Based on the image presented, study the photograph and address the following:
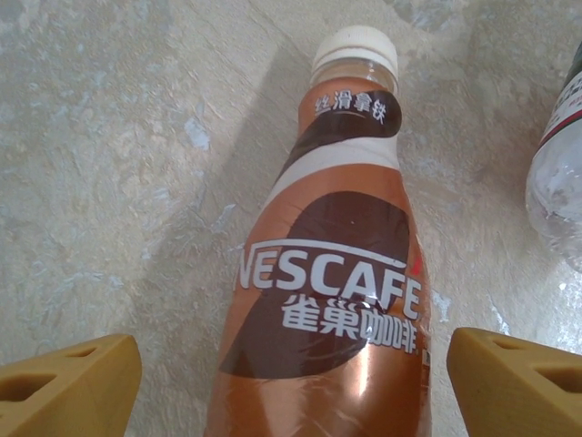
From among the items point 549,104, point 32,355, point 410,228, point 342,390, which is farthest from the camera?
point 549,104

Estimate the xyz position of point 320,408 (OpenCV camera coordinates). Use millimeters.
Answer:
(6, 37, 67)

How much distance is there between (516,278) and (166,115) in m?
0.16

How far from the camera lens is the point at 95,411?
0.247 feet

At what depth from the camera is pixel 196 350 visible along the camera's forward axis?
13.0 cm

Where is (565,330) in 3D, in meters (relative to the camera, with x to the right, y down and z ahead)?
(0.104, 0.043, 0.132)

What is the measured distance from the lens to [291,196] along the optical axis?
3.68 inches

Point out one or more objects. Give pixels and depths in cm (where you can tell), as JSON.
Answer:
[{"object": "coffee bottle", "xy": [333, 273], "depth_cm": 7.8}, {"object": "clear bottle", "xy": [560, 181]}]

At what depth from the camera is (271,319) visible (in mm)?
77

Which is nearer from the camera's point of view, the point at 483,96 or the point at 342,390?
the point at 342,390

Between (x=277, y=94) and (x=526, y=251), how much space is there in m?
0.12

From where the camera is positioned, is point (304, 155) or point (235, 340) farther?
point (304, 155)

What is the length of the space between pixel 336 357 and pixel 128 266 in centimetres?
9.8

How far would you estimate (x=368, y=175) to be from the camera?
95mm

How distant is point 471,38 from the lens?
160 mm

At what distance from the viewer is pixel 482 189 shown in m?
0.14

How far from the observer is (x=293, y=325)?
7.5cm

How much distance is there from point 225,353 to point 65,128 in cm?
12.7
